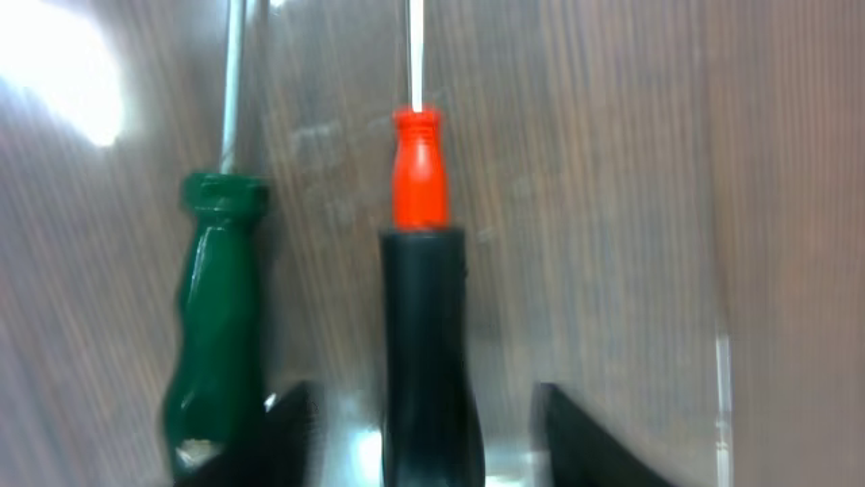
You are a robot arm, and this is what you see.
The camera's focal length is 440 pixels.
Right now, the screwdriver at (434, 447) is 1.1 cm from the gripper tips.
